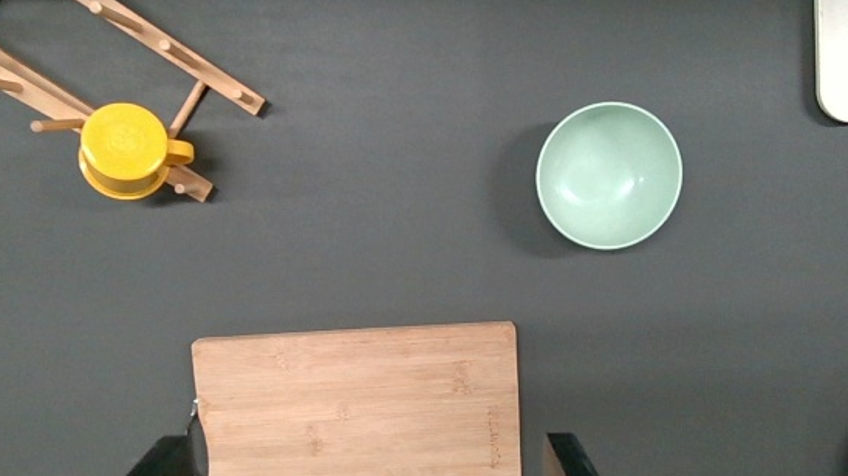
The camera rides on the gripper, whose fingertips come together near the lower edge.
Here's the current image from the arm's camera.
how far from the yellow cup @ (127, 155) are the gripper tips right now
About 16.7 inches.
